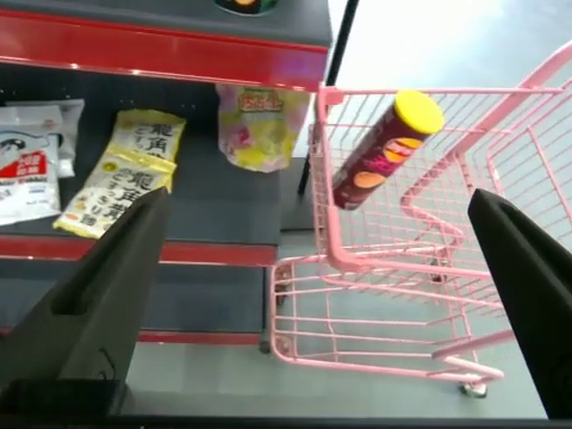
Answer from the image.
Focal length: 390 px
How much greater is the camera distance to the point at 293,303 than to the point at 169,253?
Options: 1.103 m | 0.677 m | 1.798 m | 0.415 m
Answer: 0.415 m
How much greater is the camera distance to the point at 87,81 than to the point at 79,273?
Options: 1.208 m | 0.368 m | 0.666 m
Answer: 0.666 m
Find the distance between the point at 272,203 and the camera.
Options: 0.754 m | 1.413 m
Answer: 0.754 m
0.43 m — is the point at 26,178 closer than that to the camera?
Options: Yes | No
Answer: No
